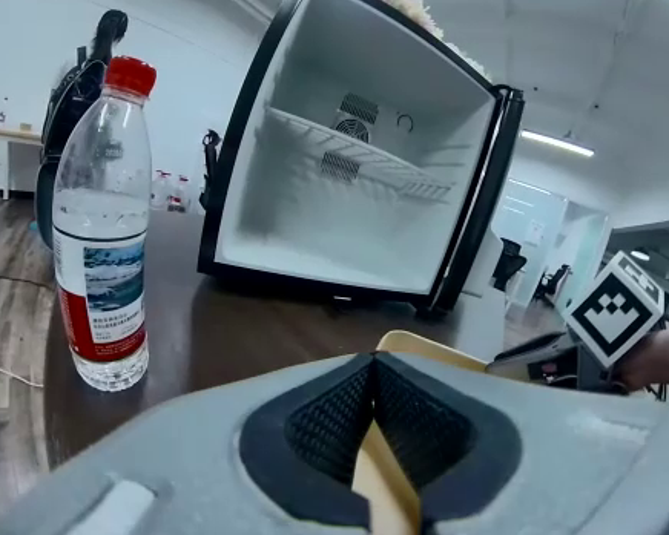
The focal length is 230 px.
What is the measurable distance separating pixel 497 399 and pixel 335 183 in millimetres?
523

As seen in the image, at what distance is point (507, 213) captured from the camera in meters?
3.68

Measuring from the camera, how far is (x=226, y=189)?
28.2 centimetres

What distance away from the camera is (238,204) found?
1.095 ft

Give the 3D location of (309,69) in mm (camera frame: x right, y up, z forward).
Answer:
(-71, 417, 397)

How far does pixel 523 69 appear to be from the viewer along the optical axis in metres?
2.04

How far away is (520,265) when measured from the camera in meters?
2.15

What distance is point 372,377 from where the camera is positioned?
104 millimetres

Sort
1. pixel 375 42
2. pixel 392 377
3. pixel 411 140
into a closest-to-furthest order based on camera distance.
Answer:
pixel 392 377 → pixel 375 42 → pixel 411 140

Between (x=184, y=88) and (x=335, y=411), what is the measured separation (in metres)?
3.58

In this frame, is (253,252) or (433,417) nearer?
(433,417)

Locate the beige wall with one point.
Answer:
(392, 495)

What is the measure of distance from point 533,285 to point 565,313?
496.3 centimetres

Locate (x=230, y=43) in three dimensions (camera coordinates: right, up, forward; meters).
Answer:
(-1.519, 2.858, 2.187)

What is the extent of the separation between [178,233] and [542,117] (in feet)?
17.55

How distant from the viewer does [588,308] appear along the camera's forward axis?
12.6cm

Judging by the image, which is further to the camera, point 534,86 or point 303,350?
point 534,86

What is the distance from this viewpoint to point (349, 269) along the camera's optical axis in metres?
0.43

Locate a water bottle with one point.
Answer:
(103, 233)
